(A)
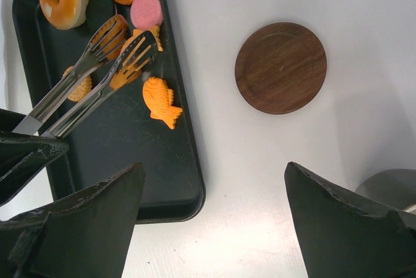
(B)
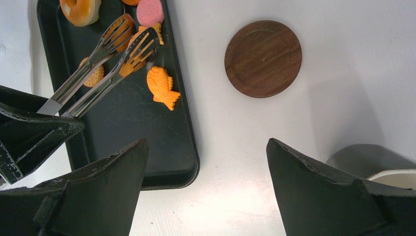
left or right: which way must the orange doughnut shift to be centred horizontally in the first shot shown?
Right.
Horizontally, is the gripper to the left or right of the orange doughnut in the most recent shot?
Right.
